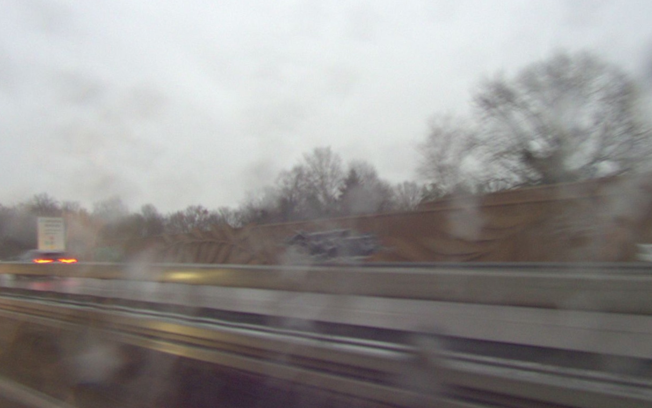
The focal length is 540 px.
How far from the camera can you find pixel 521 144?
39317mm

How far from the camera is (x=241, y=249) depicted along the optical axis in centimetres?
3742

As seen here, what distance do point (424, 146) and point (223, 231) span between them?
19.0 metres

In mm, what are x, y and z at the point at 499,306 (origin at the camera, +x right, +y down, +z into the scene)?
(985, 567, 2992)

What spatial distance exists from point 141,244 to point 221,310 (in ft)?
149

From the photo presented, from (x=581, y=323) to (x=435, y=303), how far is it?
84cm

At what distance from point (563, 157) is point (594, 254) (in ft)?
75.8

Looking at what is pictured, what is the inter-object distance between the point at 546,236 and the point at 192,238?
104 ft

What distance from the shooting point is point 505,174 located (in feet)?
123

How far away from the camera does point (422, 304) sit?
3407 millimetres

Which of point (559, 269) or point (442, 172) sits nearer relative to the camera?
point (559, 269)

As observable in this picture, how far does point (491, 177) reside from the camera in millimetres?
44107

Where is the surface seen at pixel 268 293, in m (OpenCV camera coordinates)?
(-0.46, 0.70, 4.25)

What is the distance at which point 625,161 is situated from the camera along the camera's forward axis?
1335 inches

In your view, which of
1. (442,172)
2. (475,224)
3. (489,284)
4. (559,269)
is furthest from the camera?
(442,172)

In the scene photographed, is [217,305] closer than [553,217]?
Yes

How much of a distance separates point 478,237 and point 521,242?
1918 mm

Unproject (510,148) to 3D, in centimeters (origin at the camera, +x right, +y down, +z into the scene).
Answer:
(1372, -398, 4001)

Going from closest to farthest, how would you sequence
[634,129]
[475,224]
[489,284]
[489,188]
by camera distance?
1. [489,284]
2. [475,224]
3. [634,129]
4. [489,188]

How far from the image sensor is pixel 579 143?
31.3m

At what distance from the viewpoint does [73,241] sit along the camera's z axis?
2053 inches

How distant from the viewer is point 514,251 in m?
20.3
